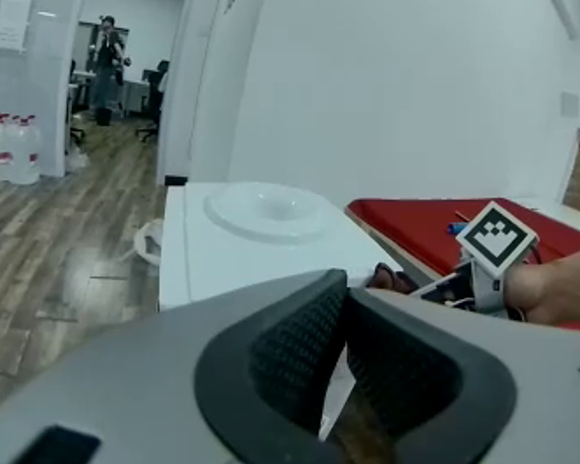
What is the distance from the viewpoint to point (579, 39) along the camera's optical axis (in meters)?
0.914

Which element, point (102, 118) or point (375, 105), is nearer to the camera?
point (375, 105)

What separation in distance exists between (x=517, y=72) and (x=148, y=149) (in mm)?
3876

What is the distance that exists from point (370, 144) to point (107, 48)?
514.8cm

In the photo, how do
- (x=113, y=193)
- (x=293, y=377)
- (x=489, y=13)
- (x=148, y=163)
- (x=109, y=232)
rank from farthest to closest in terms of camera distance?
(x=148, y=163) > (x=113, y=193) > (x=109, y=232) > (x=489, y=13) > (x=293, y=377)

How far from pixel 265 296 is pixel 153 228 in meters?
1.815

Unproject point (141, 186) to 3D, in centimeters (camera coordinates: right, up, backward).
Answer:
(-136.2, 35.2, -232.7)

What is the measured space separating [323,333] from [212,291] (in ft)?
0.585

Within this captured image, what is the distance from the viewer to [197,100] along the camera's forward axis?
6.952 feet

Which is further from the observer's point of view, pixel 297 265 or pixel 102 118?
pixel 102 118

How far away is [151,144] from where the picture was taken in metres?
3.522

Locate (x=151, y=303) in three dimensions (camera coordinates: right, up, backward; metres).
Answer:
(-0.663, -0.363, -1.285)

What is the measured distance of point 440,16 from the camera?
23.28 inches

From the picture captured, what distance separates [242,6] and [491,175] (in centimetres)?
142.1

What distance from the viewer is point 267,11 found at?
46.5 cm

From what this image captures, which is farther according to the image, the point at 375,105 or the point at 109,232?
the point at 109,232

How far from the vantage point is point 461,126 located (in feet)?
2.865

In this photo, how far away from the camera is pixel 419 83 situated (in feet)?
2.293

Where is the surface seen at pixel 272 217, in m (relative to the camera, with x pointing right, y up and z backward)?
(-0.025, 0.019, -0.383)

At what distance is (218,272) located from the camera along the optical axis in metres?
0.281

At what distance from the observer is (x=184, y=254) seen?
298mm

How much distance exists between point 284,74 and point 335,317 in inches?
23.83

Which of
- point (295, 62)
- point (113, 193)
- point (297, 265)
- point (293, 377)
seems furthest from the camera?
point (113, 193)
